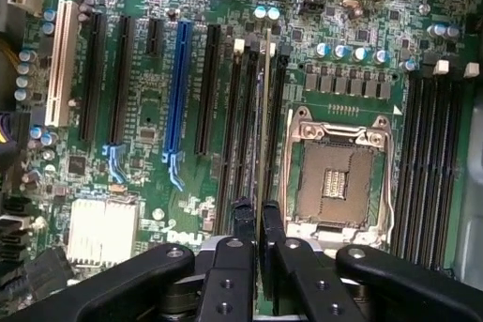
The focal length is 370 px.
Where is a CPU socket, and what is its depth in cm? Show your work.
Position in the image: (335, 174)
Endpoints: (331, 243), (345, 123)
Apparent size = √((345 - 331)² + (243 - 123)²) = 121 px
True size ≈ 8.3 cm
Distance = focal length · true size / apparent size = 370 · 8.3 / 121 = 25.4 cm
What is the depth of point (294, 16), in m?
0.259
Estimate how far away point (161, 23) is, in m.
0.253
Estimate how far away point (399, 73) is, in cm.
25.8
